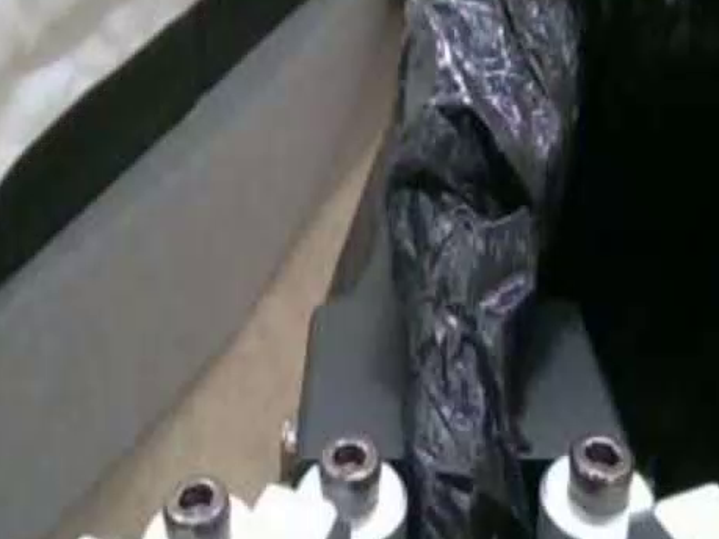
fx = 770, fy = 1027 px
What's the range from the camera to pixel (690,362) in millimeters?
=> 210
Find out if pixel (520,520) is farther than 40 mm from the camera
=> yep
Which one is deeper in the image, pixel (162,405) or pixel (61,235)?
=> pixel (162,405)
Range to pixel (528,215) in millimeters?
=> 110
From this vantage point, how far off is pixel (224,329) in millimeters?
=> 778
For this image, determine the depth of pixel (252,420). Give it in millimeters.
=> 720
